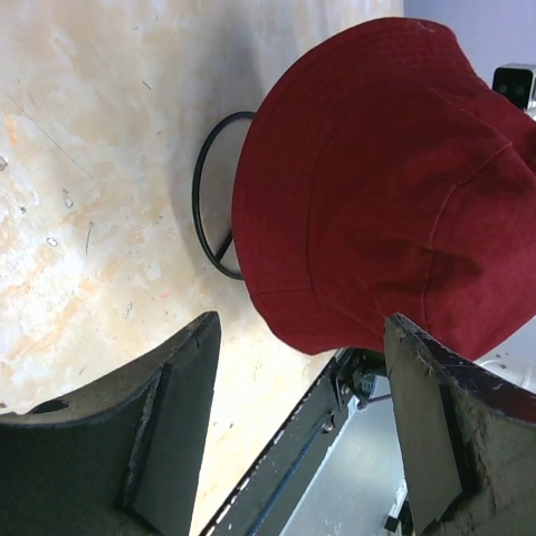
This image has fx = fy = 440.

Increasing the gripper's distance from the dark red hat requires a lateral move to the left.
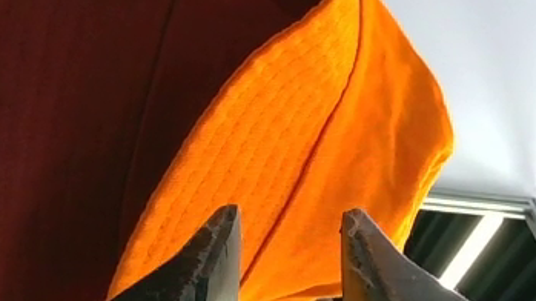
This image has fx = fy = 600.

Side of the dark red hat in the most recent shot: left.
